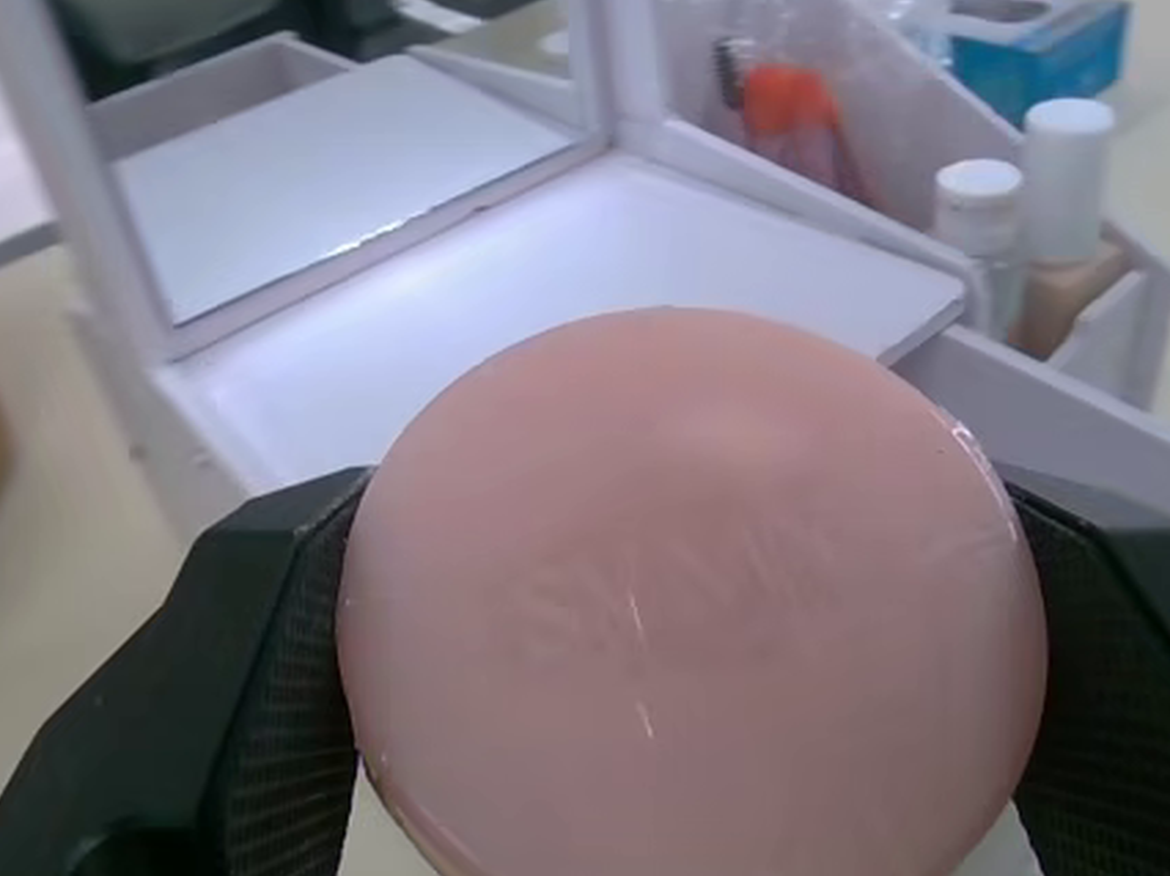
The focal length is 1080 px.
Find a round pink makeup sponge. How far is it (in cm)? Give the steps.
Location: (693, 619)
Edges: (427, 410), (949, 869)
Apparent size = √((949 - 427)² + (869 - 410)²) = 695 px
True size ≈ 5.1 cm
Distance from the camera = focal length × true size / apparent size = 1080 × 5.1 / 695 = 7.9 cm
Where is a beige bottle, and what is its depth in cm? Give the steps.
Location: (1072, 262)
Edges: (1069, 329), (1083, 99)
Apparent size = √((1083 - 1069)² + (329 - 99)²) = 230 px
True size ≈ 6.7 cm
Distance from the camera = focal length × true size / apparent size = 1080 × 6.7 / 230 = 31.5 cm
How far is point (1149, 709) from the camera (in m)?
0.07
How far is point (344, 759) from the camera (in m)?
0.08
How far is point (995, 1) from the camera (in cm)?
58.0
